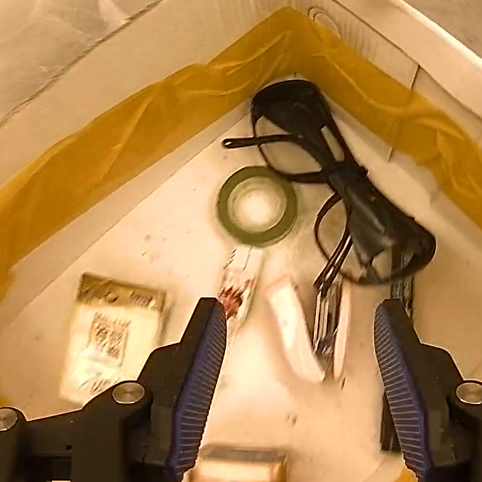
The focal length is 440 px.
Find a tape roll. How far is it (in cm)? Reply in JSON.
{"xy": [265, 207], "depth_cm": 25.9}
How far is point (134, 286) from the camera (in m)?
0.22
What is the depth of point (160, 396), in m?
0.08
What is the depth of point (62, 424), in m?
0.07
